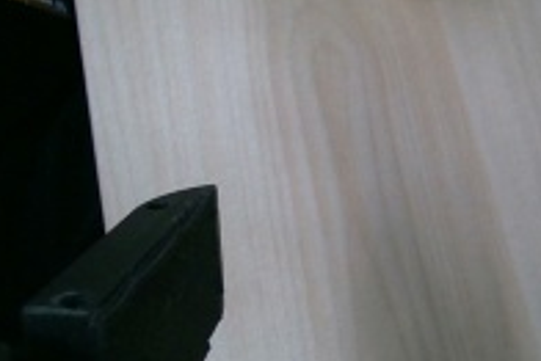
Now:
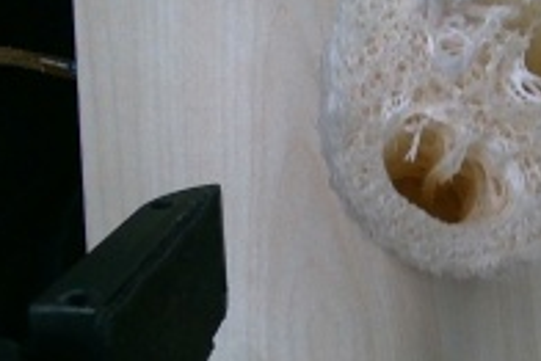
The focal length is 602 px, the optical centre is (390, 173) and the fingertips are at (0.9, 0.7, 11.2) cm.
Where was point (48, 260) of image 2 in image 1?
[43, 163]
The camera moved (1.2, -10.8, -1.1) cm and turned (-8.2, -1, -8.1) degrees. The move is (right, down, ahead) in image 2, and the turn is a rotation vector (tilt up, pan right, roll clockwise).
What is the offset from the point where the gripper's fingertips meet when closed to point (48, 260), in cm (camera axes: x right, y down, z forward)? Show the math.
Same point in image 1: (43, 163)
Lens distortion: small
Without the rotation = (43, 163) rotated by (8.2, 1, 8.1) degrees = (62, 28)
Disparity in y = 28 − 260 = -232 px
Pixels from centre = 28 − 173 = -145 px
Depth = (focal length × move down − pixels from centre × move ahead) ÷ disparity = (602 × (-10.8) − (-145) × (-1.1)) ÷ (-232) = (-6501.6 − 159.5) ÷ (-232) = -6661.1 ÷ (-232) = 28.7 cm
Right of the camera ≈ -16.5 cm
Down from the camera ≈ 4.2 cm
From the fingertips = (right, down, depth) − fingertips = (-16.5, 4.2, 28.7) − (0.9, 0.7, 11.2) = (-17.4, 3.5, 17.5) cm
Between the fingers? no
